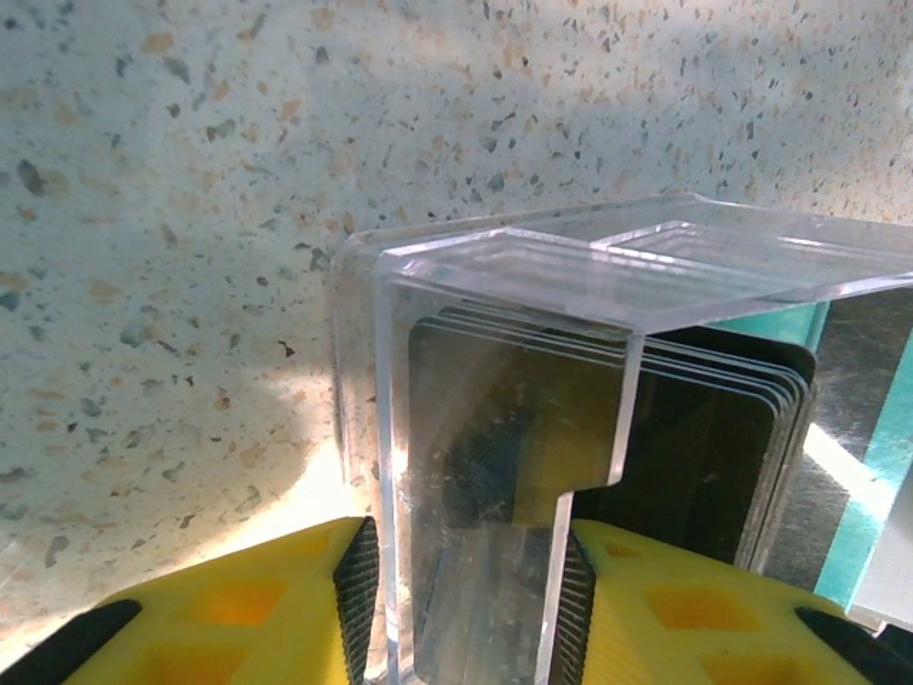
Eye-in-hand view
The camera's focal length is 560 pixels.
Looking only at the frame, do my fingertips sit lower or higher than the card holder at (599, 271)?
The fingertips are lower in the frame.
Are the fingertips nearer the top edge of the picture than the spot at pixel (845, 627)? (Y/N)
Y.
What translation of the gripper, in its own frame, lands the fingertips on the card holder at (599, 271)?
Move 0.02 metres right, 0.04 metres up and 0.02 metres forward.
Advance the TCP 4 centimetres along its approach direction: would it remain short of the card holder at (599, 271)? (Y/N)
N.
